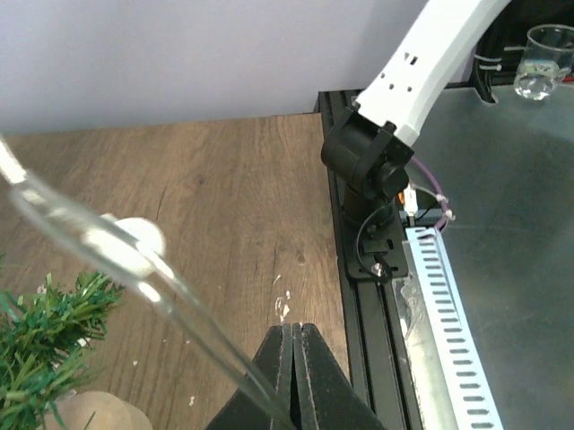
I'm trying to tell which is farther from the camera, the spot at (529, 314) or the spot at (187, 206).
The spot at (187, 206).
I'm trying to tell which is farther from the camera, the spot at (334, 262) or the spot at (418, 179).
The spot at (418, 179).
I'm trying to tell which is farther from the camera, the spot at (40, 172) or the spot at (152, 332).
The spot at (40, 172).
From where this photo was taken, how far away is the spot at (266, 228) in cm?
About 47.8 cm.
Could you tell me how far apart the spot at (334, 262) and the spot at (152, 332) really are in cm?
About 22.7 cm.
